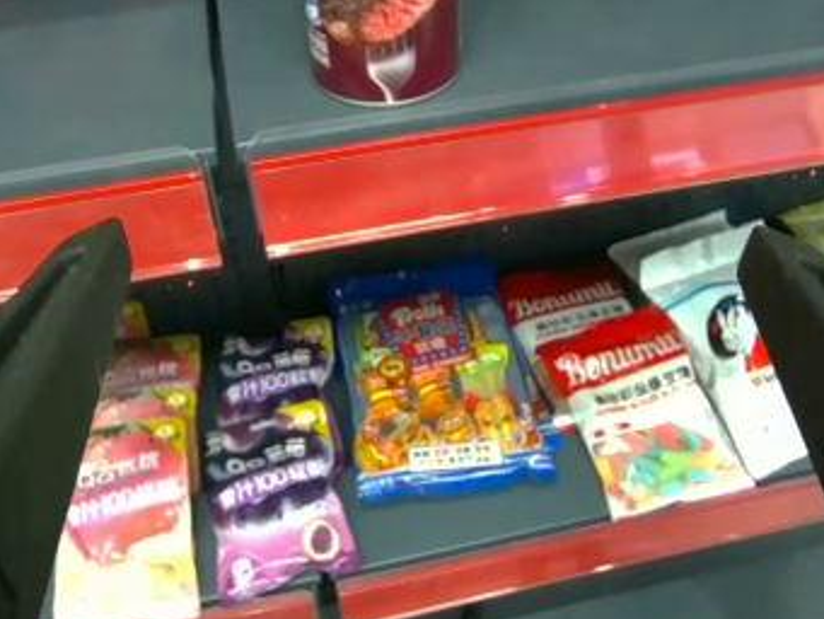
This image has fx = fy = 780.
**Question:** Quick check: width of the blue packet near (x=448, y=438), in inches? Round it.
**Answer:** 6 inches.

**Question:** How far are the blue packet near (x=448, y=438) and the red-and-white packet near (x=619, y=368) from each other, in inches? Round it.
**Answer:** 6 inches.

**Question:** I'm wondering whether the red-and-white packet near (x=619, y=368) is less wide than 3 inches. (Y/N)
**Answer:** N.

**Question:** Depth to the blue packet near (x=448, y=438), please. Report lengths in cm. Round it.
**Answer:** 65 centimetres.

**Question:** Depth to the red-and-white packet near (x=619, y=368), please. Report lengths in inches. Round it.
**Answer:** 27 inches.

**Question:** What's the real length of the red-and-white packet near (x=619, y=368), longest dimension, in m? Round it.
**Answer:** 0.16 metres.

